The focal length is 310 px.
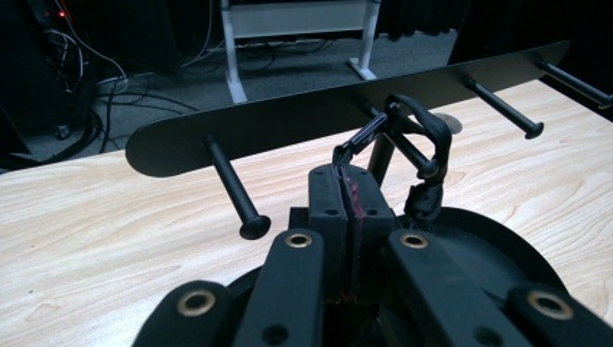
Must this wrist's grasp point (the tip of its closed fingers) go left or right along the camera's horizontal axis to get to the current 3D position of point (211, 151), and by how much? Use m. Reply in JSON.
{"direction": "left", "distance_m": 0.041}

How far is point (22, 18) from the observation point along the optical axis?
1.008m

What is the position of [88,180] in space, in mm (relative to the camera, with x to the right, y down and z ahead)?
(-236, 7, 337)

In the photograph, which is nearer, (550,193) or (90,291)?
(90,291)

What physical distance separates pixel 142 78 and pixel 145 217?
1.597m

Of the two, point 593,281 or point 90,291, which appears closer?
point 90,291

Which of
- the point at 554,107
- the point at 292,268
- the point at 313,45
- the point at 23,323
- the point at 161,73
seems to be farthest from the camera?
the point at 313,45

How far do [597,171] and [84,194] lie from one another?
600 mm

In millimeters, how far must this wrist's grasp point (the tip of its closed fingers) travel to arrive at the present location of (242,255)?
198

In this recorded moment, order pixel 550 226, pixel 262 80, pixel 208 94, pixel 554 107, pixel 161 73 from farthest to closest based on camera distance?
pixel 262 80 → pixel 208 94 → pixel 161 73 → pixel 554 107 → pixel 550 226

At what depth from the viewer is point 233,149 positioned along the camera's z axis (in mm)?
115

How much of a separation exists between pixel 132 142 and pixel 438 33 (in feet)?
8.599

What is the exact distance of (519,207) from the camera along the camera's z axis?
344mm

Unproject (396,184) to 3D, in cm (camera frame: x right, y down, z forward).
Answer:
(10.3, 1.2, 35.9)

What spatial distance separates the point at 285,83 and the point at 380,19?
0.902m

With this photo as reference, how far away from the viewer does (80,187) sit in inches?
12.96

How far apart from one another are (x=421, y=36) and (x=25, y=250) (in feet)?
8.066

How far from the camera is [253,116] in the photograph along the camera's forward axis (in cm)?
11.0

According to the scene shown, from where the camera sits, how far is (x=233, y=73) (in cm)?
153.7

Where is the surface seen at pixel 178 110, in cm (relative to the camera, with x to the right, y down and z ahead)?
(-60.1, -29.7, 146.7)

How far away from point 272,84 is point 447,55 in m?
1.203

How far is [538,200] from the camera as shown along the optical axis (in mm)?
352

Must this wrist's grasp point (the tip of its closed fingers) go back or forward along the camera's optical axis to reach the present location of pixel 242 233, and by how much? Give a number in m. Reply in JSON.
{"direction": "back", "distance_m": 0.028}

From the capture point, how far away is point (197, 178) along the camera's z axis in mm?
347

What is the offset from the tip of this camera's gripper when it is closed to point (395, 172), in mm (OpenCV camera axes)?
(95, -9, 258)

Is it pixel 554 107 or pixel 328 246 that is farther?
pixel 554 107

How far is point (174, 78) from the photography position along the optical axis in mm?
1642
